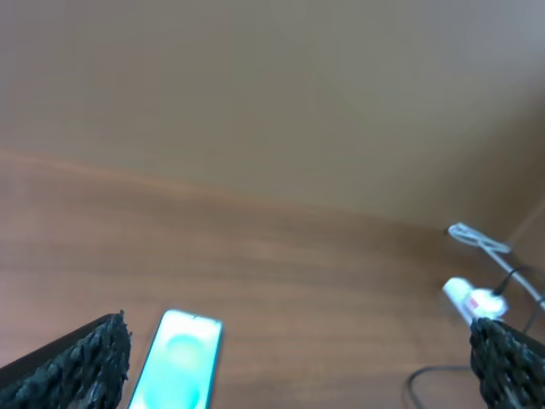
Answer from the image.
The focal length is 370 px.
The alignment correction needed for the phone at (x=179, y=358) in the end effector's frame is 0.135 m to the left and 0.243 m down.
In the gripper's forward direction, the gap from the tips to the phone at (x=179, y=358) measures 0.206 m.
